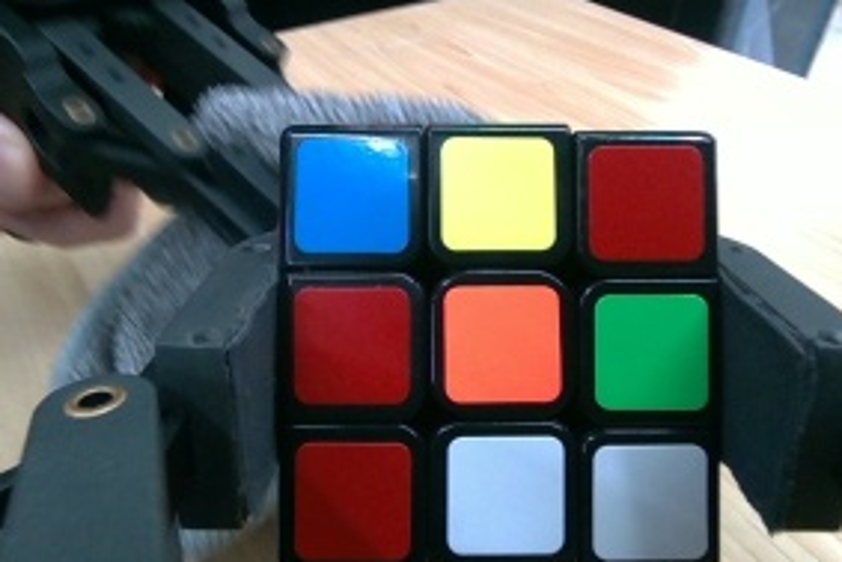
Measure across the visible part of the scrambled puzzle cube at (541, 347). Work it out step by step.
Real size ≈ 5.7 cm
Opposite edges: (281, 347), (718, 347)
Apparent size = 718 - 281 = 437 px
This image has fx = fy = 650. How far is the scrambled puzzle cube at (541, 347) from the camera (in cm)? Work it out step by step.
Distance = focal length · real size / apparent size = 650 · 5.7 / 437 = 8.5 cm
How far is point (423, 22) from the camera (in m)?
0.585
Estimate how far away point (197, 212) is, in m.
0.152
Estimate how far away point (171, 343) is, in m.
0.066
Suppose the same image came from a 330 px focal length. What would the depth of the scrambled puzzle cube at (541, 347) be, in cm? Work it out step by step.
Distance = focal length · real size / apparent size = 330 · 5.7 / 437 = 4.3 cm
